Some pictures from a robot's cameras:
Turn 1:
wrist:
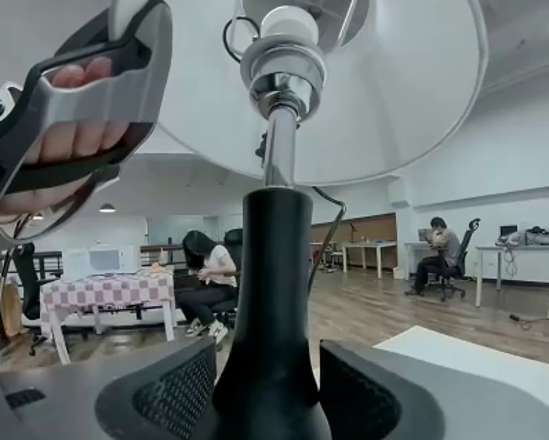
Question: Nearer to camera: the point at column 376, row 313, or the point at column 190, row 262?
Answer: The point at column 190, row 262

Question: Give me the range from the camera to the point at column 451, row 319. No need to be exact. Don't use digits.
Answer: One hundred seventy-two centimetres

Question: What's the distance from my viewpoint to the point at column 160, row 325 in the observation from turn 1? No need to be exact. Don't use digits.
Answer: Two hundred eleven centimetres

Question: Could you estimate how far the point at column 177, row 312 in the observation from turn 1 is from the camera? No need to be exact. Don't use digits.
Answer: Two hundred twenty-seven centimetres

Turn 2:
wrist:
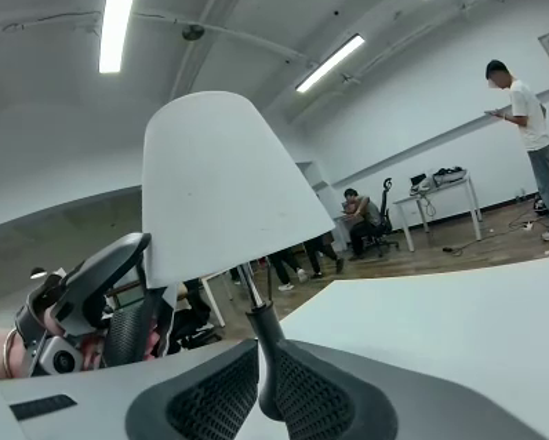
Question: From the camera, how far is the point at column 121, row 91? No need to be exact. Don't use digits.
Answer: Two hundred forty-two centimetres

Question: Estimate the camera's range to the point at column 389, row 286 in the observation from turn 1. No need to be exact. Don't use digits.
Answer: Three hundred forty-three centimetres

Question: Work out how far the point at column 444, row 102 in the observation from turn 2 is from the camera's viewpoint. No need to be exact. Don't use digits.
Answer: Two hundred sixty-six centimetres

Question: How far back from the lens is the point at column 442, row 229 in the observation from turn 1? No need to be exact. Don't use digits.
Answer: Two hundred sixty-one centimetres

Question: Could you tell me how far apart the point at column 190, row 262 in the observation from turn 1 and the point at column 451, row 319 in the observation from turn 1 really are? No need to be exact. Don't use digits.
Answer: Two hundred eighty-one centimetres

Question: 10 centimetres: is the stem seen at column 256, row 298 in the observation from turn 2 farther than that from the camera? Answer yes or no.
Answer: Yes

